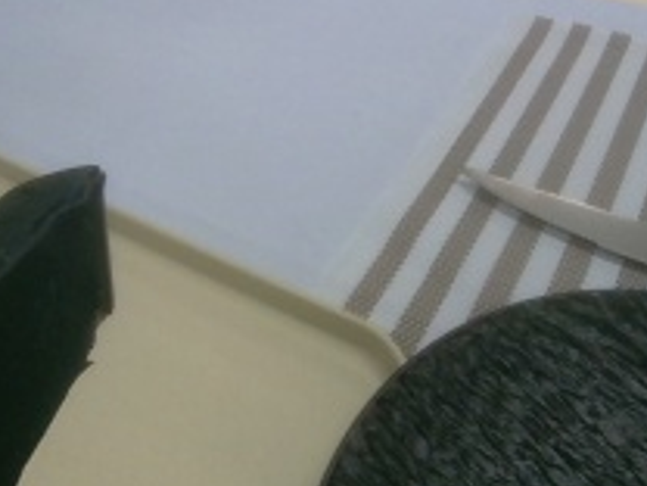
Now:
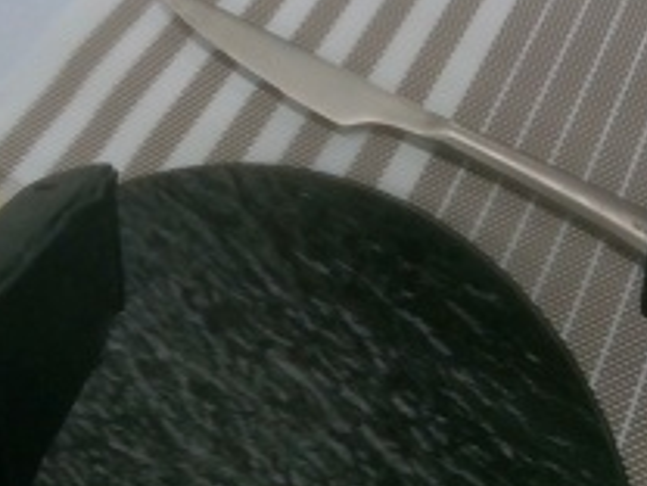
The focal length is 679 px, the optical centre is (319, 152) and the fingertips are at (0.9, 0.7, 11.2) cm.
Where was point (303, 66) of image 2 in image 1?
[605, 223]
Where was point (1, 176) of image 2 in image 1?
[364, 312]
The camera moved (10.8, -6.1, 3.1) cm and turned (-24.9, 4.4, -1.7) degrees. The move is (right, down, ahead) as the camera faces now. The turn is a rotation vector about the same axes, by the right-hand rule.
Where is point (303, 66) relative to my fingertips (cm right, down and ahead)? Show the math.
Match in image 1: (605, 223)
Lens distortion: small
Corrected for the turn = (605, 223) rotated by (24.9, -4.4, 1.7) degrees = (559, -70)
Shift in x = 559 - 303 = 256 px
Pixels from centre = 559 - 319 = 240 px
Depth = (focal length · move right - pixels from centre · move ahead) / shift = (679 · 10.8 - 240 · 3.1) / 256 = (7333.2 - 744) / 256 = 6589.2 / 256 = 25.7 cm
Right of the camera = (x - centre x) · depth / focal length = (303 - 319) · 25.7 / 679 = -0.6 cm
Down from the camera = (y - centre y) · depth / focal length = (66 - 152) · 25.7 / 679 = -3.3 cm
From the fingertips = (right, down, depth) - fingertips = (-0.6, -3.3, 25.7) - (0.9, 0.7, 11.2) = (-1.5, -4.0, 14.5) cm
Between the fingers? no
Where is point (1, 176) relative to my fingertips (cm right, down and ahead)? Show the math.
Match in image 1: (364, 312)
Lens distortion: small
Corrected for the turn = (364, 312) rotated by (24.9, -4.4, 1.7) degrees = (311, 12)
Shift in x = 311 - 1 = 310 px
Pixels from centre = 311 - 319 = -8 px
Depth = (focal length · move right - pixels from centre · move ahead) / shift = (679 · 10.8 - (-8) · 3.1) / 310 = (7333.2 - (-24.8)) / 310 = 7358 / 310 = 23.7 cm
Right of the camera = (x - centre x) · depth / focal length = (1 - 319) · 23.7 / 679 = -11.1 cm
Down from the camera = (y - centre y) · depth / focal length = (176 - 152) · 23.7 / 679 = 0.8 cm
From the fingertips = (right, down, depth) - fingertips = (-11.1, 0.8, 23.7) - (0.9, 0.7, 11.2) = (-12.0, 0.1, 12.5) cm
Between the fingers? no
